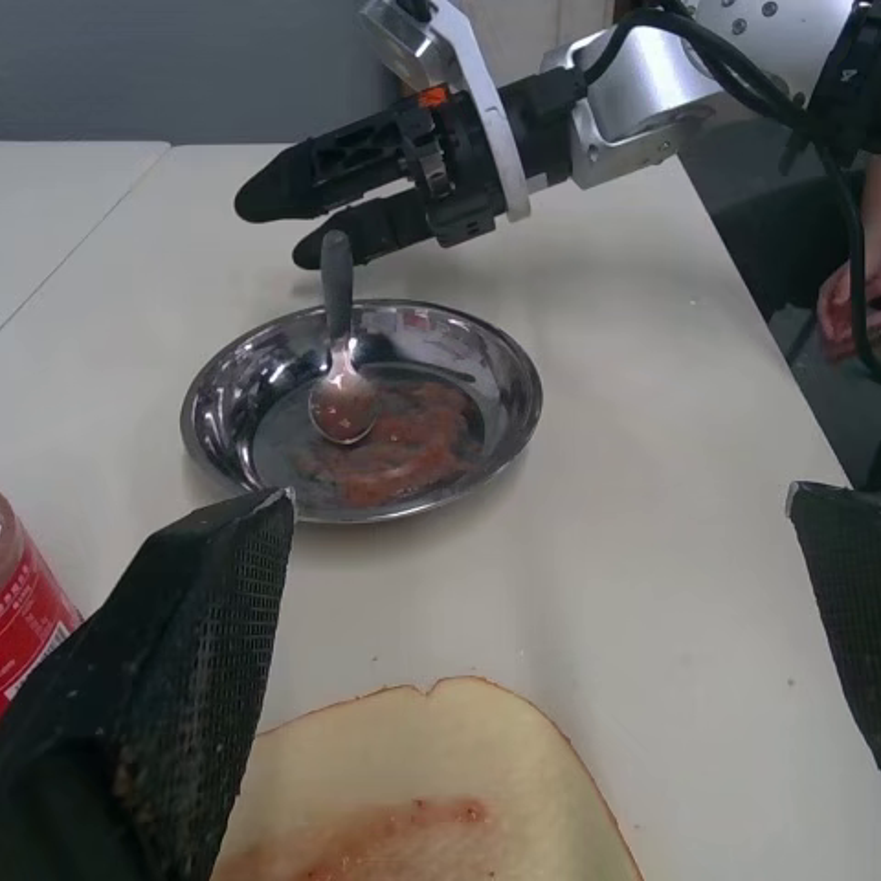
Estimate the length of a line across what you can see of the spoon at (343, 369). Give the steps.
Physical span ≈ 8.3 cm
Edges: (343, 234), (343, 445)
Span in pixels = 445 - 234 = 211 px
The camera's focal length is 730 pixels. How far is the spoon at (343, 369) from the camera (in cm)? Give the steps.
Depth = focal length * physical span / span in pixels = 730 * 8.3 / 211 = 28.7 cm
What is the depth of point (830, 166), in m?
0.288
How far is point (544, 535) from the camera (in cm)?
26.0
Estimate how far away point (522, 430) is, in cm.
27.4
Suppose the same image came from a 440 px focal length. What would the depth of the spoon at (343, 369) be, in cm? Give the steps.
Depth = focal length * physical span / span in pixels = 440 * 8.3 / 211 = 17.3 cm
